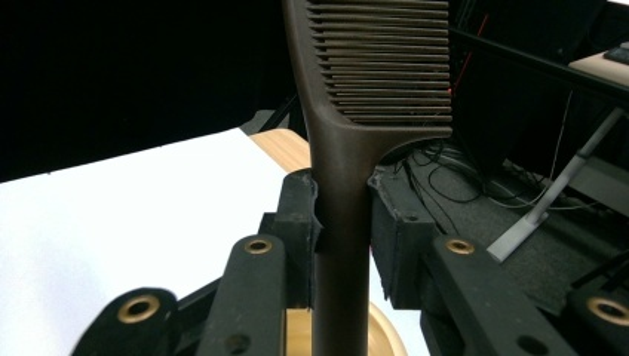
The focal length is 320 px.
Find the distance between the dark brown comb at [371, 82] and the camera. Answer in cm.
9.6 cm.

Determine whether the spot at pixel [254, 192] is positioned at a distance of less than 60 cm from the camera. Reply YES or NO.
YES.

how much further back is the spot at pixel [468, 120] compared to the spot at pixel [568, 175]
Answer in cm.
38.8 cm.

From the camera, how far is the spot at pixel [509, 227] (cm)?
144.3 cm.

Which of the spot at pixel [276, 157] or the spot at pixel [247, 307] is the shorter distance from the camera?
The spot at pixel [247, 307].

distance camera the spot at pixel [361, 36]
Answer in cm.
9.4 cm.

